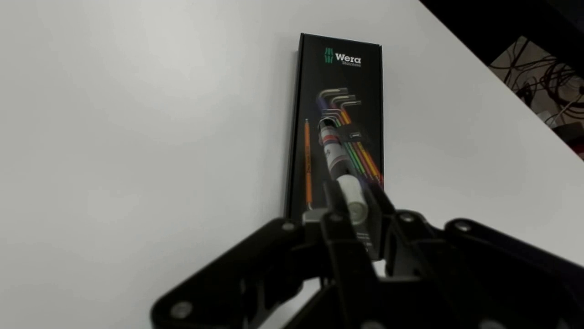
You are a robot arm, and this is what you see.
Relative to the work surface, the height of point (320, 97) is 32 mm.
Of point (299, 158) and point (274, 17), point (274, 17) is lower.
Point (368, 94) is 32 mm above the work surface.
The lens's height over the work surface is 341 mm.
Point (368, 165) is 32 mm above the work surface.
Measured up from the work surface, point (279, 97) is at 0 mm.
